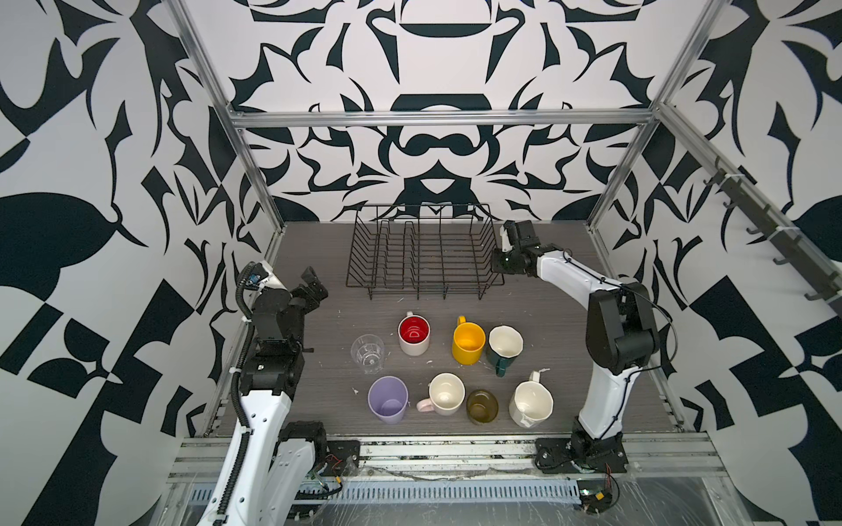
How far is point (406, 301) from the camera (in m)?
1.03
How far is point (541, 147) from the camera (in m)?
1.06
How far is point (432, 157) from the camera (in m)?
1.08
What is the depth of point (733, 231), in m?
0.73
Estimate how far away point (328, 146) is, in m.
1.03
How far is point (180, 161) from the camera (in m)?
0.78
